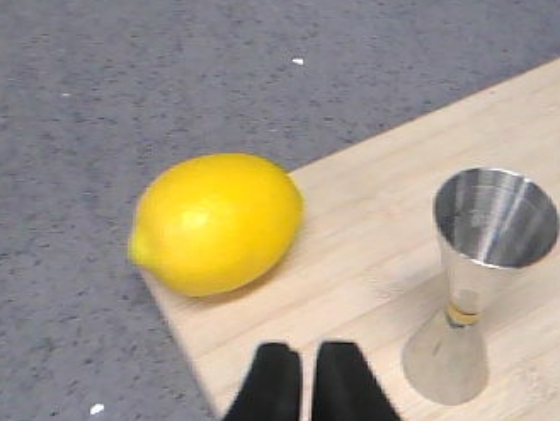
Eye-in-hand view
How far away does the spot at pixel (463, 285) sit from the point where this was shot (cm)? 32.0 centimetres
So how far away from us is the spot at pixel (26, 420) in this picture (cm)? 40.1 centimetres
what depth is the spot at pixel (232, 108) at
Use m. 0.528 metres
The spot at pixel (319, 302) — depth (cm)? 42.0 centimetres
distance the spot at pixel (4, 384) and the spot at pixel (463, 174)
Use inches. 9.5 inches
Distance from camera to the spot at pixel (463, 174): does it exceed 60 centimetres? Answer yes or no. no
